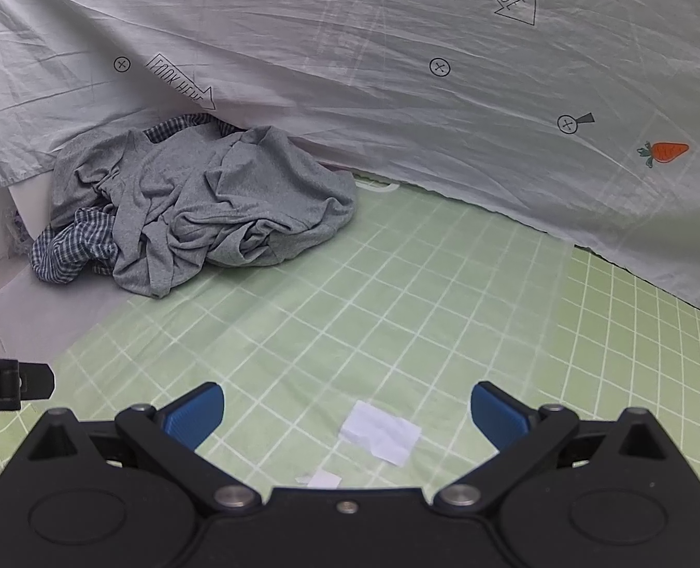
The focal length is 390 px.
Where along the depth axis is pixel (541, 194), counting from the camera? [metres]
roughly 0.508 m
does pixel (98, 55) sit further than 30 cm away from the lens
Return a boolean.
true
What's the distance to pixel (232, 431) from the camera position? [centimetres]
roughly 29.2 cm
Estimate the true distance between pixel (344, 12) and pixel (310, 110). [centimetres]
roughly 17.0 cm
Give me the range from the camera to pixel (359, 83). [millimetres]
roughly 530 mm
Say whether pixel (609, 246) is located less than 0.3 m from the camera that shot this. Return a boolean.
false
